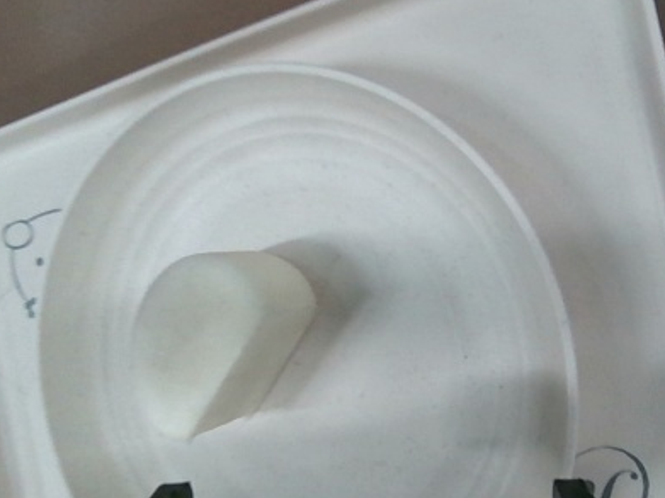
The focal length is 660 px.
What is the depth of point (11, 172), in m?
0.282
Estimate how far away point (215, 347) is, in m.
0.195
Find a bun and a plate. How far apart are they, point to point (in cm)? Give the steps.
Bun: pixel (223, 340), depth ≈ 19.4 cm
Plate: pixel (312, 357), depth ≈ 22.9 cm
Difference in the image plane ≈ 2.3 cm
Depth difference = 22.9 − 19.4 = 3.5 cm
Distance = √(difference in the image plane² + depth difference²) = √(2.3² + 3.5²) = 4.2 cm
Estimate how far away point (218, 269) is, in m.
0.197
